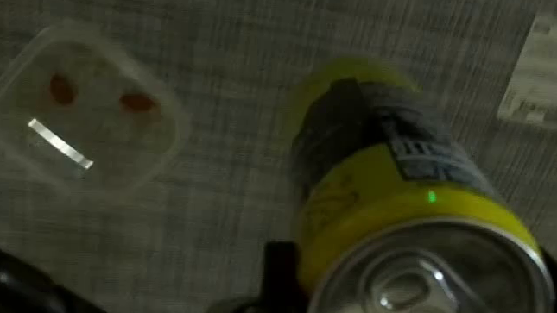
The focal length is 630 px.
- further back: pixel (56, 225) or pixel (403, 213): pixel (56, 225)
- pixel (48, 267) → pixel (56, 225) length: 3 cm
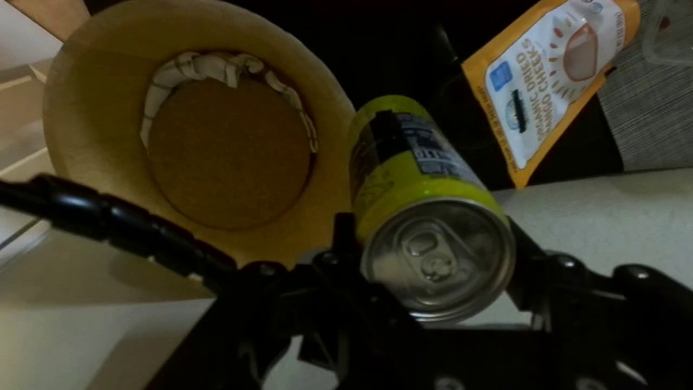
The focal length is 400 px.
- further back: pixel (137, 38) or pixel (379, 277): pixel (137, 38)
- pixel (130, 143) → pixel (17, 354) length: 31 cm
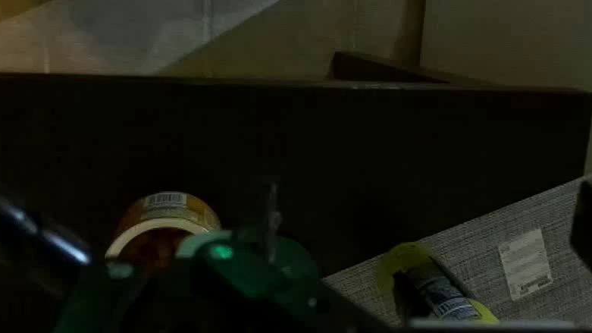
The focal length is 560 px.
- further back: pixel (399, 292) or pixel (154, 302): pixel (399, 292)
- pixel (49, 195) → pixel (399, 292) length: 28 cm
